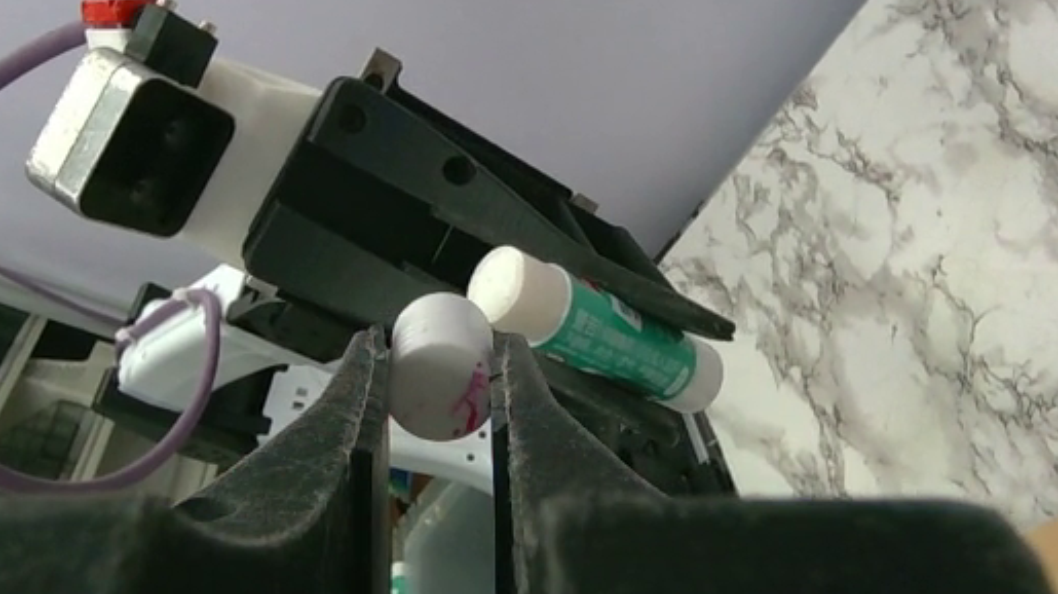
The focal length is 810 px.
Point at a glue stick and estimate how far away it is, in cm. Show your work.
Pixel: (572, 321)
Opposite edges: (577, 367), (612, 297)
Apparent span = sqrt((612 - 577)^2 + (367 - 297)^2) = 78 px
Actual span ≈ 1.8 cm
Distance = focal length * actual span / apparent span = 810 * 1.8 / 78 = 18.7 cm
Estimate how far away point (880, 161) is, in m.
0.595
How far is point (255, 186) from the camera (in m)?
0.239
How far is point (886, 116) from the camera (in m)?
0.606
